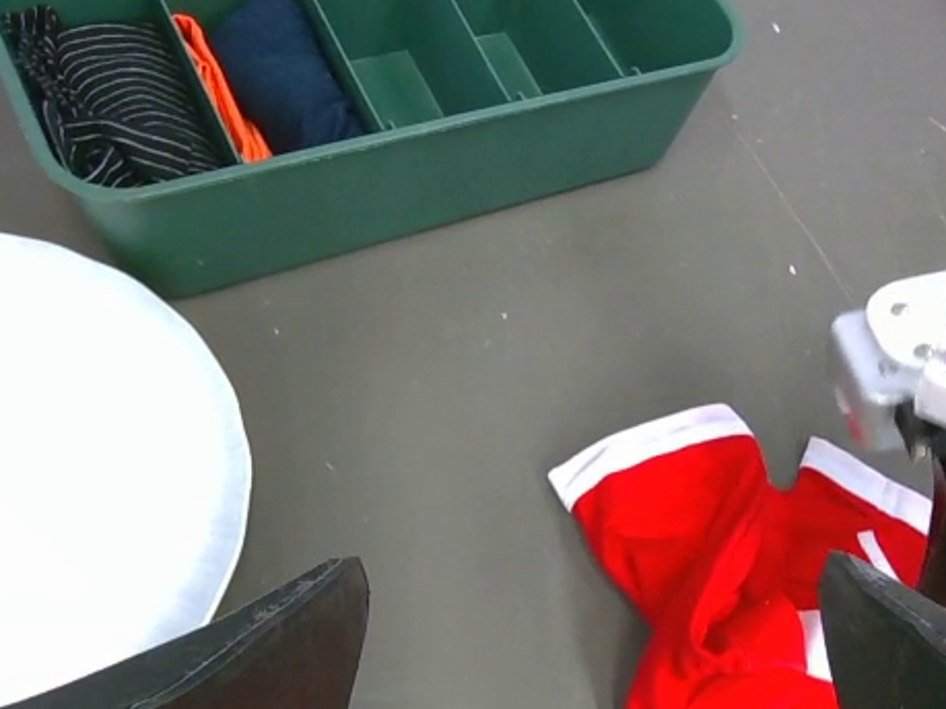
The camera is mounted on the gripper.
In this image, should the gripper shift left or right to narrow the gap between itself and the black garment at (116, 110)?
Left.
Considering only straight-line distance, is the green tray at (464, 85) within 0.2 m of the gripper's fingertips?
Nope.
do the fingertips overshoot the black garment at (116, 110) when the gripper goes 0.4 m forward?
Yep.
